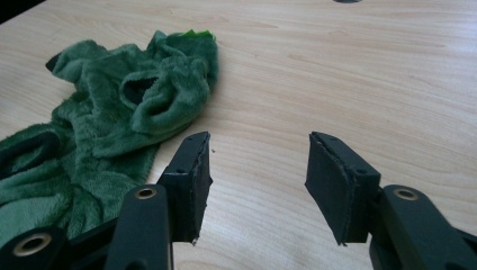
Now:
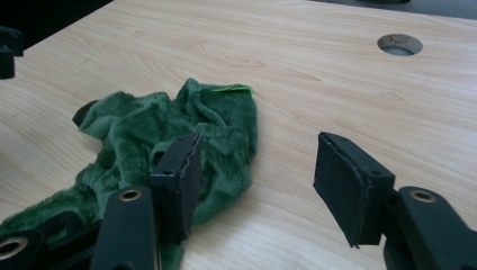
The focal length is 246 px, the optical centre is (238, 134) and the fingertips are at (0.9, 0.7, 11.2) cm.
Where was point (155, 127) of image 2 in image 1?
[125, 68]
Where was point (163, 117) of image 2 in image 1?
[133, 61]
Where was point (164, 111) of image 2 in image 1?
[134, 57]
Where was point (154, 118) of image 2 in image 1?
[124, 61]
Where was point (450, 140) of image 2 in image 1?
[386, 60]
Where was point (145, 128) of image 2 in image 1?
[115, 68]
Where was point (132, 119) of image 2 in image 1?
[102, 61]
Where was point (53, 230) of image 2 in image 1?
[29, 148]
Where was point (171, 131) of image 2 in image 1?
[140, 70]
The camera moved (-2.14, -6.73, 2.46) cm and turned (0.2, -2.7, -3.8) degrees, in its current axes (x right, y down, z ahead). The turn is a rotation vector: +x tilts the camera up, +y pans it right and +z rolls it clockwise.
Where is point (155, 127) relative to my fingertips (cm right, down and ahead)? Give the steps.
In image 1: (125, 68)
Lens distortion: small
Without the rotation = (125, 68) rotated by (-0.2, 2.7, 3.8) degrees = (143, 63)
Shift in y = 63 − 127 = -64 px
Pixels from centre = 63 − 134 = -71 px
Depth = (focal length × move down − pixels from centre × move ahead) ÷ shift = (246 × (-6.73) − (-71) × 2.46) ÷ (-64) = (-1655.58 − (-174.66)) ÷ (-64) = -1480.92 ÷ (-64) = 23.1 cm
Right of the camera = (x − centre x) × depth ÷ focal length = (155 − 238) × 23.1 ÷ 246 = -7.8 cm
Down from the camera = (y − centre y) × depth ÷ focal length = (127 − 134) × 23.1 ÷ 246 = -0.7 cm
Offset = (right, down, depth) − fingertips = (-7.8, -0.7, 23.1) − (0.9, 0.7, 11.2) = (-8.7, -1.4, 11.9) cm
Is that point where the fingertips would close? no
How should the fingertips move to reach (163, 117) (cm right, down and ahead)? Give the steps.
In image 1: (133, 61)
Lens distortion: small
Without the rotation = (133, 61) rotated by (-0.2, 2.7, 3.8) degrees = (151, 57)
Shift in y = 57 − 117 = -60 px
Pixels from centre = 57 − 134 = -77 px
Depth = (focal length × move down − pixels from centre × move ahead) ÷ shift = (246 × (-6.73) − (-77) × 2.46) ÷ (-60) = (-1655.58 − (-189.42)) ÷ (-60) = -1466.16 ÷ (-60) = 24.4 cm
Right of the camera = (x − centre x) × depth ÷ focal length = (163 − 238) × 24.4 ÷ 246 = -7.4 cm
Down from the camera = (y − centre y) × depth ÷ focal length = (117 − 134) × 24.4 ÷ 246 = -1.7 cm
Offset = (right, down, depth) − fingertips = (-7.4, -1.7, 24.4) − (0.9, 0.7, 11.2) = (-8.3, -2.4, 13.2) cm
Is that point where the fingertips would close? no
